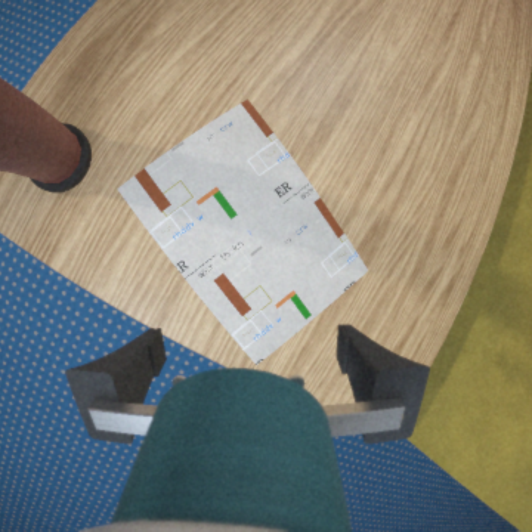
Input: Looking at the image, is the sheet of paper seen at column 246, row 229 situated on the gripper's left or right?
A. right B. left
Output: B. left
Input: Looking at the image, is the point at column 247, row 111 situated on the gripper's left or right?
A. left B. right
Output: A. left
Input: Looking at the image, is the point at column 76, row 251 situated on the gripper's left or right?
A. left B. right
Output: A. left
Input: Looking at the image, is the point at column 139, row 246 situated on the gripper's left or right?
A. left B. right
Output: A. left
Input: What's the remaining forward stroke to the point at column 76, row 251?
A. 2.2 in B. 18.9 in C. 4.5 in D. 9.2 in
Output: D. 9.2 in
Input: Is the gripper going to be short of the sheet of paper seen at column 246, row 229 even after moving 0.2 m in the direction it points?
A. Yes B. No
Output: A. Yes
